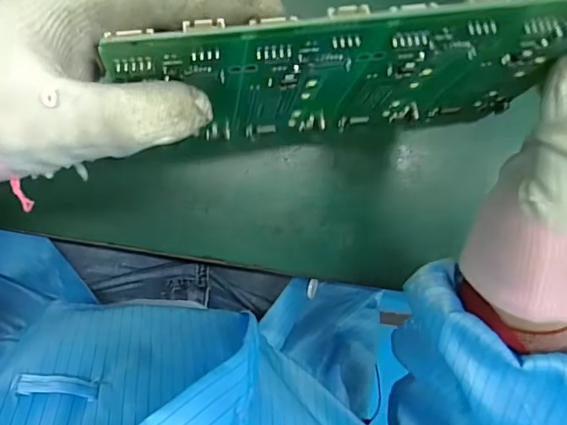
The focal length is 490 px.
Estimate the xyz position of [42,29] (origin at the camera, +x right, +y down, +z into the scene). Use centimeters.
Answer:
(-7.7, -5.8, 14.6)

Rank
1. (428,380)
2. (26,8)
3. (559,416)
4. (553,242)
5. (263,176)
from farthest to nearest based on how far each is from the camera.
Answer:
(263,176) > (428,380) > (559,416) > (553,242) > (26,8)

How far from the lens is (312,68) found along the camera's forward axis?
0.18 metres

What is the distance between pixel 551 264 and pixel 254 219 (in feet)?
0.59

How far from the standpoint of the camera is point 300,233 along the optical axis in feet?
1.15

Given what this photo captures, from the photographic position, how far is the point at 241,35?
0.485 feet

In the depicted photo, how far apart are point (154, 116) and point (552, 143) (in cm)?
16.0

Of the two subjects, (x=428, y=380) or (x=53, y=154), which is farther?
(x=428, y=380)

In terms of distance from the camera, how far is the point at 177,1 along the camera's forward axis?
147mm

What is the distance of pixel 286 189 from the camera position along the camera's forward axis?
1.131 feet

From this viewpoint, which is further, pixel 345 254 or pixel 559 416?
pixel 345 254

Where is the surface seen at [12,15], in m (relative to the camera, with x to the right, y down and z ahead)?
(-0.086, -0.062, 0.145)

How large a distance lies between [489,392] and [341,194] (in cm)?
15.4

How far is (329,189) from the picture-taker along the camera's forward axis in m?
0.35

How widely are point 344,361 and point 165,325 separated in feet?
0.70

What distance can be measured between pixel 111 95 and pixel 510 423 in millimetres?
237

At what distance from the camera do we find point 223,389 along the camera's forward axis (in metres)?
0.18

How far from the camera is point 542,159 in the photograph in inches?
8.58

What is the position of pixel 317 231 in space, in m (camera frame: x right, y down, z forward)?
(0.022, 0.013, 0.353)

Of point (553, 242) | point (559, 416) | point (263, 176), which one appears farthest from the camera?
point (263, 176)

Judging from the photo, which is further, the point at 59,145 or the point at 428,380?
the point at 428,380

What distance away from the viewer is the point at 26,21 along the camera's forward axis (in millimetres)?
145

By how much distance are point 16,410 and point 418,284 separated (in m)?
0.20
